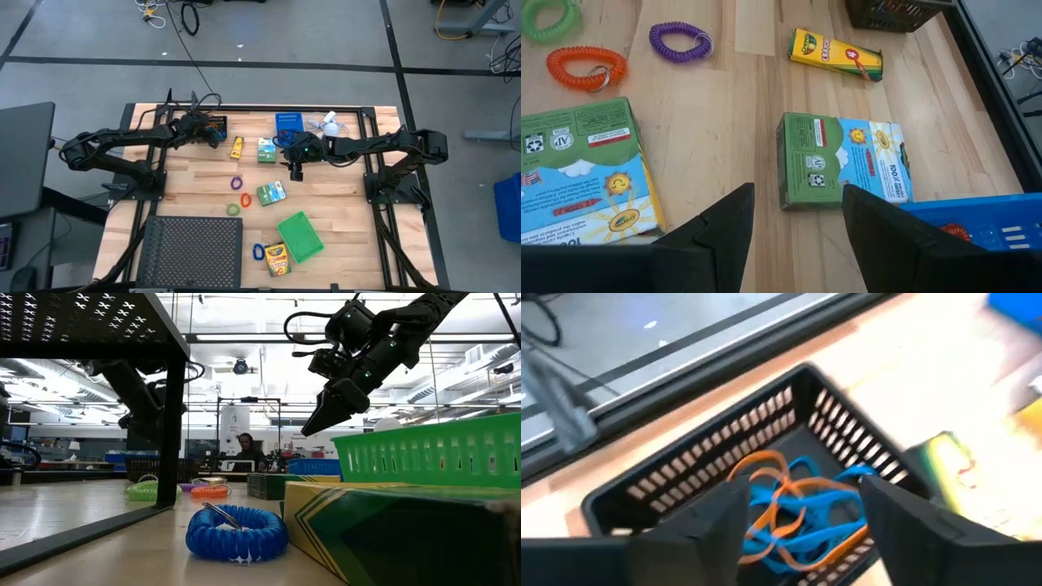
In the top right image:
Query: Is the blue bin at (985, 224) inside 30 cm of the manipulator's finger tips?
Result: yes
